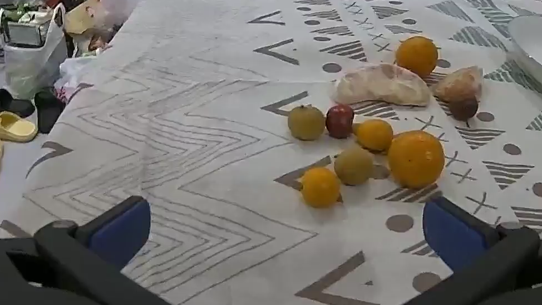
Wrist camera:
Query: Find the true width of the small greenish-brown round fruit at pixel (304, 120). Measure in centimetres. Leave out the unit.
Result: 2.8
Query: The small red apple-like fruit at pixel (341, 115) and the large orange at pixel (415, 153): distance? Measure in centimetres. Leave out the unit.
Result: 6.9
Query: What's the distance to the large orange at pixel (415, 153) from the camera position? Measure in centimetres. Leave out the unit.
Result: 26.9
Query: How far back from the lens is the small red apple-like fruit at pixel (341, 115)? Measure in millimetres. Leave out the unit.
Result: 315
